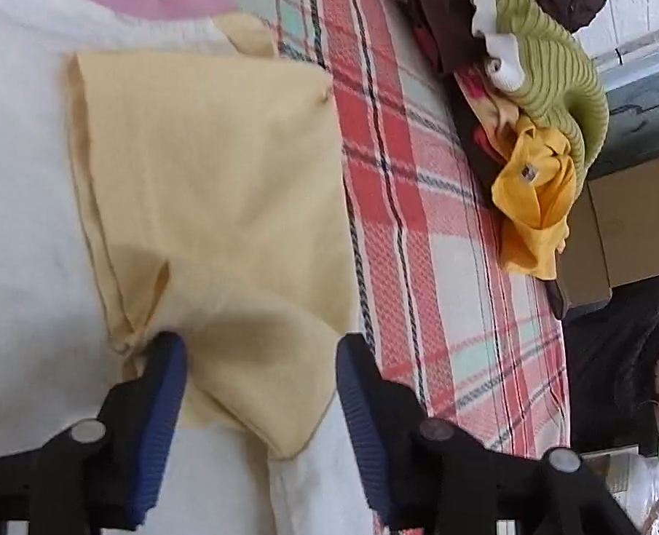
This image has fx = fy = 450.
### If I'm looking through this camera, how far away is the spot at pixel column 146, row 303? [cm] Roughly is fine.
12

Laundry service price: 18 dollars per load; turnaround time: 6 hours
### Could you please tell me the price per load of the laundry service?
The laundry service costs 18 dollars per load.

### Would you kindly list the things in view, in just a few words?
Gripper jaws, yellowish folded cloth, white fabric, plaid cloth, pile of clothes or fabrics, brown box-like object

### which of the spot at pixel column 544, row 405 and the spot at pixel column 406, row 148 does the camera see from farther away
spot at pixel column 544, row 405

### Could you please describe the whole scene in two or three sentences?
Two black gripper jaws with blue ridged inner pads reach in from the bottom, on either side of a pale yellow folded cloth lying on white fabric. Beneath is a red, white and dark plaid cloth, with a pile of green, orange-yellow and dark brown fabric items at the upper right. Brown box-like surfaces and a dark area are visible beyond the edge.

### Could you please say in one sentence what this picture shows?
A gripper with two dark jaws is held over a folded piece of fabric, with a patterned cloth and a heap of other fabric items nearby.

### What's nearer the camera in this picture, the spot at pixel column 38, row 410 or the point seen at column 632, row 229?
spot at pixel column 38, row 410

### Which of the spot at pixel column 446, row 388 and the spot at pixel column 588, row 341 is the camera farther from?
spot at pixel column 588, row 341

